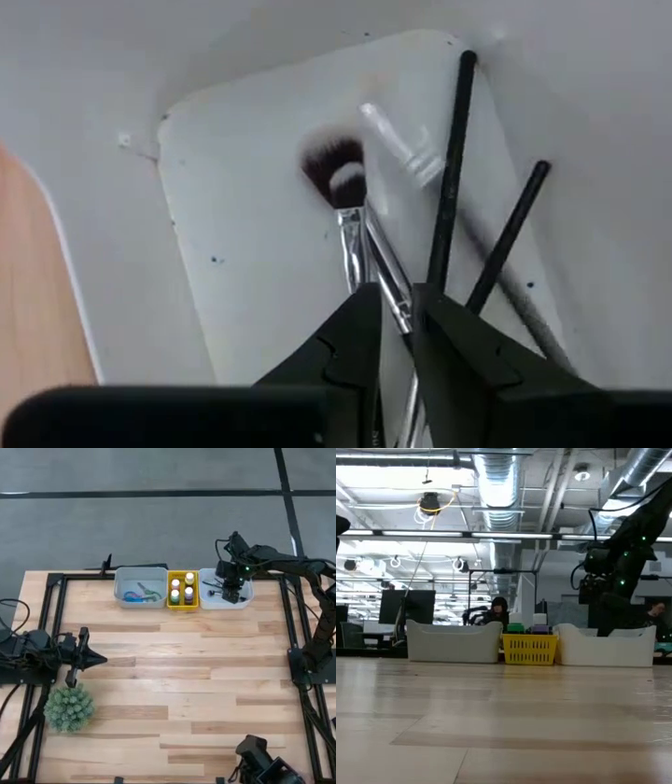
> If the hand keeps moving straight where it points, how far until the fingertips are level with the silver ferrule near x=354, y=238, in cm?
3.3 cm
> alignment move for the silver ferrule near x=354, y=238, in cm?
1.1 cm left, 0.3 cm up
